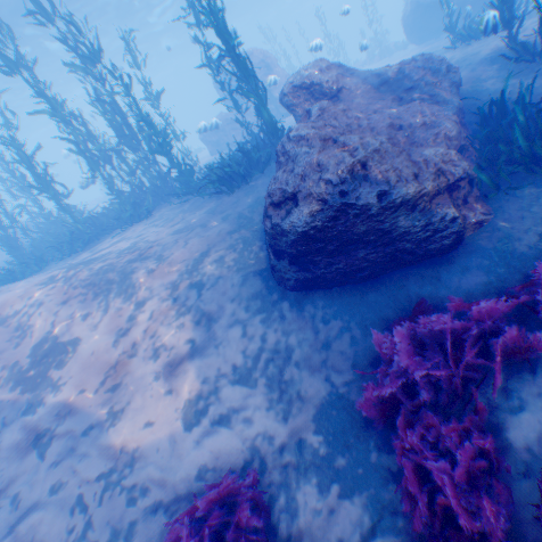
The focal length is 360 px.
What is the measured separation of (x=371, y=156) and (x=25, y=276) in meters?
13.2

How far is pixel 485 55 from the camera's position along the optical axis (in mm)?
8751

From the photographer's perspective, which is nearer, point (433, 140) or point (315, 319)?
point (315, 319)

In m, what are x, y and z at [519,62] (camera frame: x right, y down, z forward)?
(5.62, -4.72, 7.33)

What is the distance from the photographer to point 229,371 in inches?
220

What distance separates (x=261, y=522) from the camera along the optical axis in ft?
13.4

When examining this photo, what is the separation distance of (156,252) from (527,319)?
7006 millimetres

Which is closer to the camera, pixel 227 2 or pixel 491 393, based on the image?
pixel 491 393

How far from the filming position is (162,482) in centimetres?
491

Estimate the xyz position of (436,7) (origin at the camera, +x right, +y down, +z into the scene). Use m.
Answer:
(8.62, -13.74, 17.02)

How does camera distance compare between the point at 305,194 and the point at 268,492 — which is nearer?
the point at 268,492

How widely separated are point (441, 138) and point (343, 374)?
14.5 feet

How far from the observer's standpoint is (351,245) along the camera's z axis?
540cm

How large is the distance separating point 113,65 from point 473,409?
40.9 ft

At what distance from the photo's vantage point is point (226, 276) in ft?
22.5

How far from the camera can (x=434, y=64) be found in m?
7.48

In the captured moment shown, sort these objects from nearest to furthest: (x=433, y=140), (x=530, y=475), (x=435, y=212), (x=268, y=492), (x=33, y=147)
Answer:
1. (x=530, y=475)
2. (x=268, y=492)
3. (x=435, y=212)
4. (x=433, y=140)
5. (x=33, y=147)

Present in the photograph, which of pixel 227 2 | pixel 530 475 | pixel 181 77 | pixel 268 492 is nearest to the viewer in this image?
pixel 530 475

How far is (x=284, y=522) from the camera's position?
420cm

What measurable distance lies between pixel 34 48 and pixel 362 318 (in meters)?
35.3

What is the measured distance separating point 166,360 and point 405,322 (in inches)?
145

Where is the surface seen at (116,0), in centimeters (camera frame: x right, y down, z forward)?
(-1167, -2066, 2705)

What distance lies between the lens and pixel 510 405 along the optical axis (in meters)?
3.59
